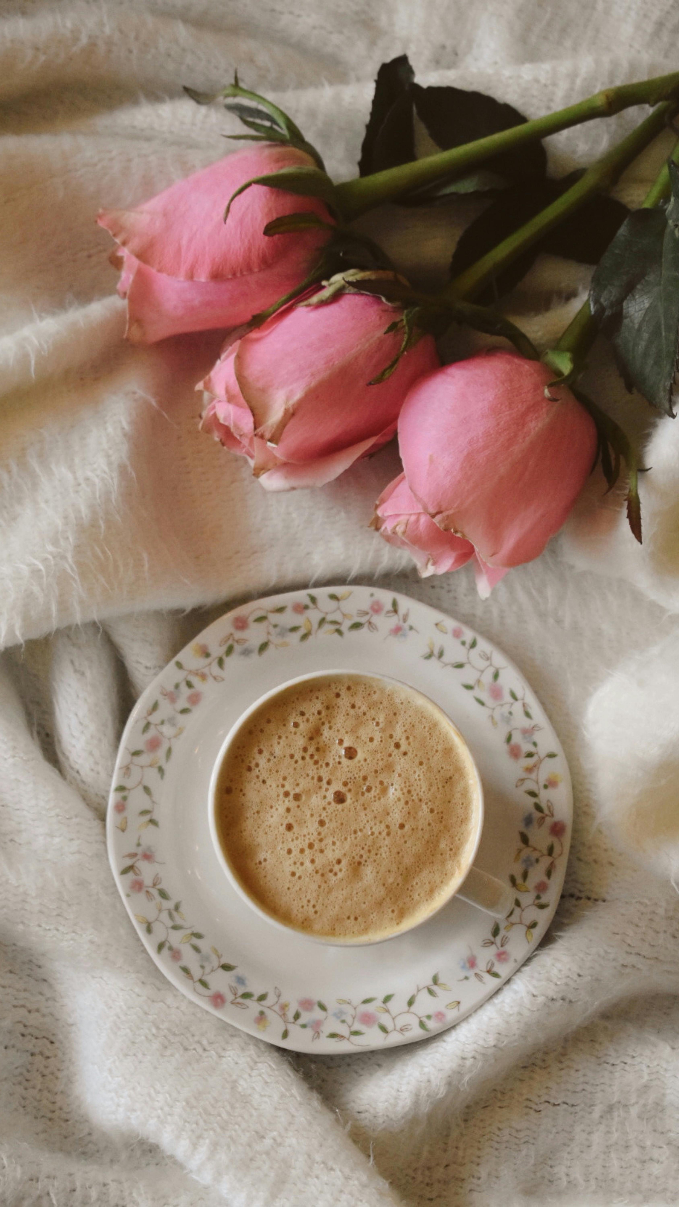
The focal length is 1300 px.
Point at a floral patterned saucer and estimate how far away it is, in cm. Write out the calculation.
Position in the image: (293, 963)
Endpoints: (264, 1036), (405, 597)
Apparent size = √((405 − 264)² + (1036 − 597)²) = 461 px
Real size ≈ 15.1 cm
Distance = focal length × real size ÷ apparent size = 1300 × 15.1 ÷ 461 = 42.6 cm
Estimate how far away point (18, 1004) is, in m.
0.426
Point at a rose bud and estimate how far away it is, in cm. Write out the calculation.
Position in the image: (485, 465)
Endpoints: (422, 573), (545, 366)
Apparent size = √((545 − 422)² + (573 − 366)²) = 241 px
Real size ≈ 6.7 cm
Distance = focal length × real size ÷ apparent size = 1300 × 6.7 ÷ 241 = 36.1 cm
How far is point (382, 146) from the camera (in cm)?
40.3
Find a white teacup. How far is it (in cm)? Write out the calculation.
Position in the image: (457, 887)
Endpoints: (217, 754), (510, 902)
Apparent size = √((510 − 217)² + (902 − 754)²) = 328 px
Real size ≈ 10.4 cm
Distance = focal length × real size ÷ apparent size = 1300 × 10.4 ÷ 328 = 41.2 cm
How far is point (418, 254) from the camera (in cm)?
42.1
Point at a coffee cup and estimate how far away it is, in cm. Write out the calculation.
Position in the image: (349, 810)
Endpoints: (229, 733), (509, 909)
Apparent size = √((509 − 229)² + (909 − 733)²) = 331 px
Real size ≈ 10.5 cm
Distance = focal length × real size ÷ apparent size = 1300 × 10.5 ÷ 331 = 41.2 cm
